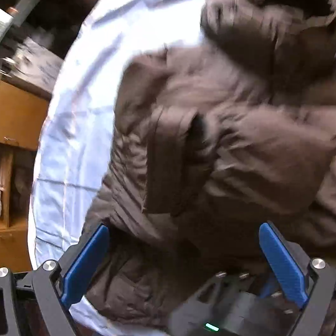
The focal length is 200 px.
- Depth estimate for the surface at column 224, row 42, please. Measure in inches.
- The camera is 9.4 in from the surface at column 224, row 42.
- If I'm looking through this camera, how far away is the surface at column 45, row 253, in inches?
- 16.6 in.
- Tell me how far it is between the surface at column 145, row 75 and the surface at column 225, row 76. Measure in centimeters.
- My estimate is 10.8 cm.
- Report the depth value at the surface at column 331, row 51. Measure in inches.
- The surface at column 331, row 51 sits about 6.9 in away.
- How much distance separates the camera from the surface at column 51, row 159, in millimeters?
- 446 mm or so.
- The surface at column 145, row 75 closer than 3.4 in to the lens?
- No
